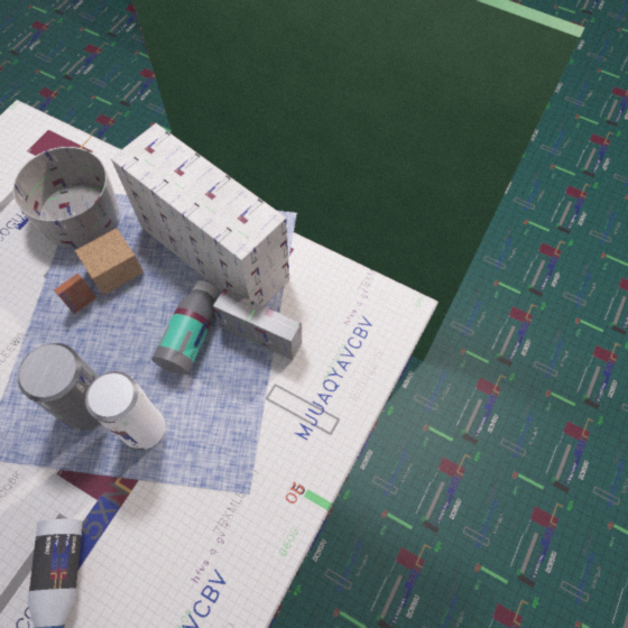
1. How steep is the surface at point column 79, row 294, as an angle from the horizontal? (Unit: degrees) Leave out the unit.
90
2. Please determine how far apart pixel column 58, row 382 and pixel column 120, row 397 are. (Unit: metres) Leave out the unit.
0.074
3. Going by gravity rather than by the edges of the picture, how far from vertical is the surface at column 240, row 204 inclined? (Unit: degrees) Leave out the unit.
90
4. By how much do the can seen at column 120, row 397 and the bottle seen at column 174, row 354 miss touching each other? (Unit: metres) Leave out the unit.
0.050
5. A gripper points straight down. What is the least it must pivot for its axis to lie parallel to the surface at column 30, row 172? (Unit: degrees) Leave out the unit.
2
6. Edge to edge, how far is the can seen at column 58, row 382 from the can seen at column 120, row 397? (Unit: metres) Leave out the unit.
0.020
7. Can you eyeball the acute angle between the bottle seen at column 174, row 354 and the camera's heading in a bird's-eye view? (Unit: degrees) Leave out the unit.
18
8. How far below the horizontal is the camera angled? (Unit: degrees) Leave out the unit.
64
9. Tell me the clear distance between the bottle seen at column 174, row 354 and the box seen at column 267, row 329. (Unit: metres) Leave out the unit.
0.007
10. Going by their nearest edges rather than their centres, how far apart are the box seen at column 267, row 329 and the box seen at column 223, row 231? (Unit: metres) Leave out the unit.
0.005
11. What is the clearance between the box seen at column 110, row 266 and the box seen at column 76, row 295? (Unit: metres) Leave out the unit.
0.010
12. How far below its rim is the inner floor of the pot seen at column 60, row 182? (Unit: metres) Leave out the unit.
0.069
